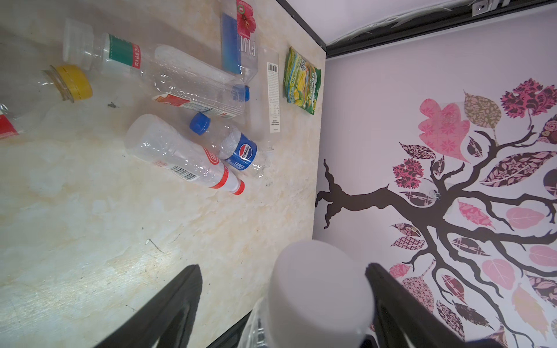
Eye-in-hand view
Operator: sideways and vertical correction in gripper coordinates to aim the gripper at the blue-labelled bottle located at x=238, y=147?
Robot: Left 7.1 cm / down 3.6 cm
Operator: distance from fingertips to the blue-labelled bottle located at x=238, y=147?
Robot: 26.7 cm
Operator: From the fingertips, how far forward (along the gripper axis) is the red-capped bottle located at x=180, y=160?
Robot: 17.5 cm
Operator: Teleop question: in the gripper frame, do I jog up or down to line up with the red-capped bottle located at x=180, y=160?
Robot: Down
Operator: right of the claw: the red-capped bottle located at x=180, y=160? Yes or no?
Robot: No
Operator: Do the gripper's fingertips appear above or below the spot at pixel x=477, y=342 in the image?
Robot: Above
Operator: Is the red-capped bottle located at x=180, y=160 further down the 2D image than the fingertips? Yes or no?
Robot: No
